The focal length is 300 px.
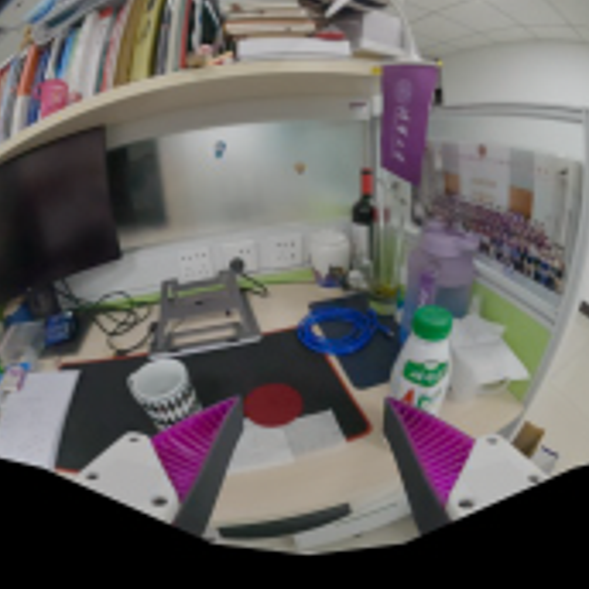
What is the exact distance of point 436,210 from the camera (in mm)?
509

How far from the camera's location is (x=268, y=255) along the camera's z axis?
764 mm

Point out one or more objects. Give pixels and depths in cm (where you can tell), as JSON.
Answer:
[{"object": "dark monitor", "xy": [35, 217]}, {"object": "purple-capped bottle", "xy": [443, 265], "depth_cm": 40.6}]

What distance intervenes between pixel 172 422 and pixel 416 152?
0.521 meters

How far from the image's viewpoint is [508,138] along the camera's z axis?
0.938 ft

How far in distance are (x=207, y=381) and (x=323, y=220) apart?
517mm

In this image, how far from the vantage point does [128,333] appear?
0.632 meters

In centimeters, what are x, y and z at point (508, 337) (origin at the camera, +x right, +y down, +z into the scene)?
(33.4, 7.1, 37.8)

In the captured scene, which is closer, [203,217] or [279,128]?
[279,128]

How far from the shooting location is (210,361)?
1.763 ft

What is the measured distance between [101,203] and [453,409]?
79.7 cm

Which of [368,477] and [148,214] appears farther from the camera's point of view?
[148,214]

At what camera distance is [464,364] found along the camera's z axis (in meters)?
0.338

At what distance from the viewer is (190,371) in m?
0.512

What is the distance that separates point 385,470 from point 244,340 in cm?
35.9

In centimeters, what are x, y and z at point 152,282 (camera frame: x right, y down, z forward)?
(-37.7, -2.9, 73.0)

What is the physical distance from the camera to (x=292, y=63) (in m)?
0.369

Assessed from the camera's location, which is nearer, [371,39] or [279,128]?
[371,39]
